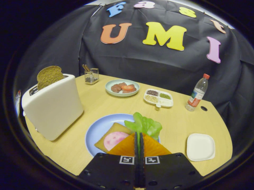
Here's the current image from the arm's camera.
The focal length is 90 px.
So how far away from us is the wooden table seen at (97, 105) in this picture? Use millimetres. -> 349 mm
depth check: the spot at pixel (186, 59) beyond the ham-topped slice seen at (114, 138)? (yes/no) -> yes
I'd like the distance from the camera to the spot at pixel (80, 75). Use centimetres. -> 93 cm
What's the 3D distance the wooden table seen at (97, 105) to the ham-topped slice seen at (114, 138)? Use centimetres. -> 20 cm
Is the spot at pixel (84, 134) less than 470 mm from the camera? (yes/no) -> yes
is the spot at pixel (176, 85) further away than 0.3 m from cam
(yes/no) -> yes
